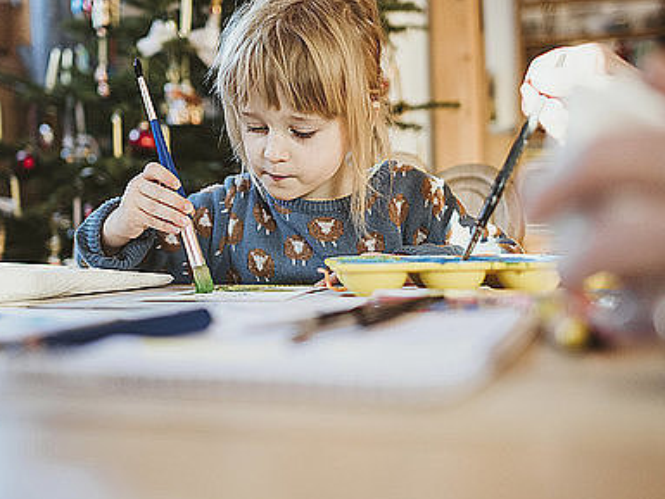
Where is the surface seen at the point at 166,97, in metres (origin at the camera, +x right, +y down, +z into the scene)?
(-0.44, -0.41, 2.19)

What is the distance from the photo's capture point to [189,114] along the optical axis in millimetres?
2136

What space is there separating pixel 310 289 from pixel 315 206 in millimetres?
582

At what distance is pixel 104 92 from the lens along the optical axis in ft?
7.34

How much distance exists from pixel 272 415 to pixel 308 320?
191mm

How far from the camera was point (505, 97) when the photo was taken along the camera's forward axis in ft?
20.9

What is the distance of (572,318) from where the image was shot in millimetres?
344

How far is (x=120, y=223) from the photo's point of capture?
111 cm

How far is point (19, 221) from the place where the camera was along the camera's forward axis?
2261 millimetres

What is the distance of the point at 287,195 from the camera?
1.32 m

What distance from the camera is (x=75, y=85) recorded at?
89.0 inches

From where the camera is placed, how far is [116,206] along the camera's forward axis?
1.22 meters

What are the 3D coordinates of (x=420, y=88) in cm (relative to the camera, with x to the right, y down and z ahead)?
(32, -58, 300)

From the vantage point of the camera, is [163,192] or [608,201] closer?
[608,201]

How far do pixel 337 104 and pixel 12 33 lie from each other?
2080 mm

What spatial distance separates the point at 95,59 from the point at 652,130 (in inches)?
95.1

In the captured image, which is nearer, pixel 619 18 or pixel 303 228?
pixel 303 228

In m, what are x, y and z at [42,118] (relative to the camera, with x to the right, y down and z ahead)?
(-1.01, -0.46, 2.83)

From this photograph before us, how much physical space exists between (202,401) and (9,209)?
2.26m

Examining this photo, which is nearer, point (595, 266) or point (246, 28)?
point (595, 266)

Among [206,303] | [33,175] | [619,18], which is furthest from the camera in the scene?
[619,18]

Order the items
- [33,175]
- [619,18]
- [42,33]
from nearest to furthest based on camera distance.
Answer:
[33,175] → [42,33] → [619,18]

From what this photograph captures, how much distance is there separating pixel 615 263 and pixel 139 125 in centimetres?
213
